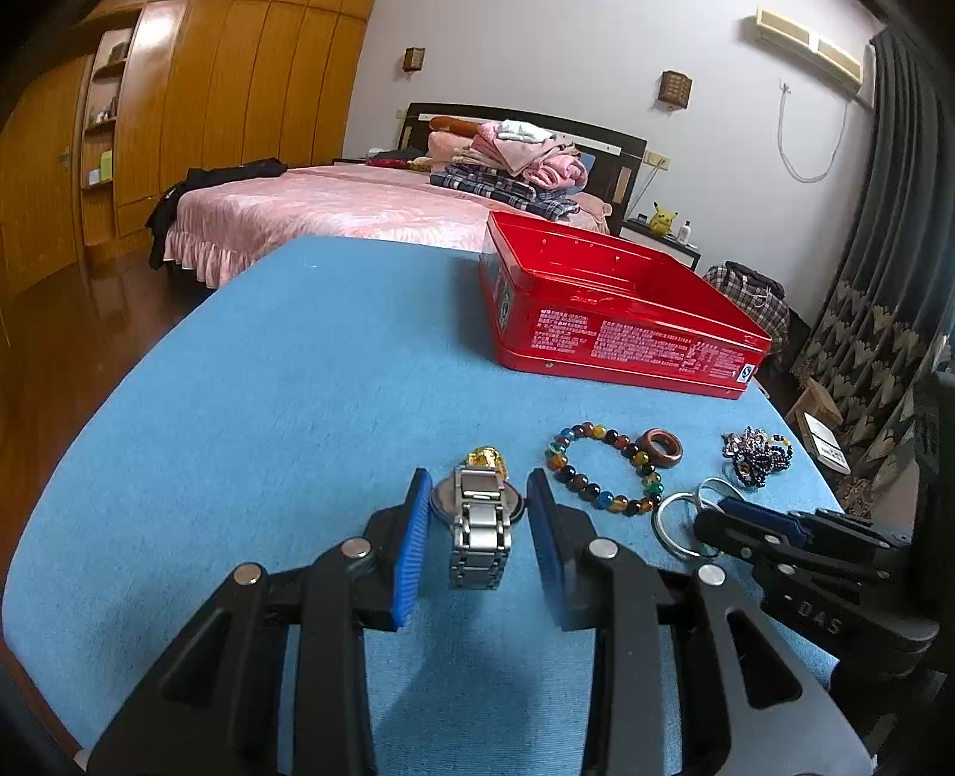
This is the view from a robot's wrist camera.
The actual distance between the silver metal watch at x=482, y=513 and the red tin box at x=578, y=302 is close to 16 cm.
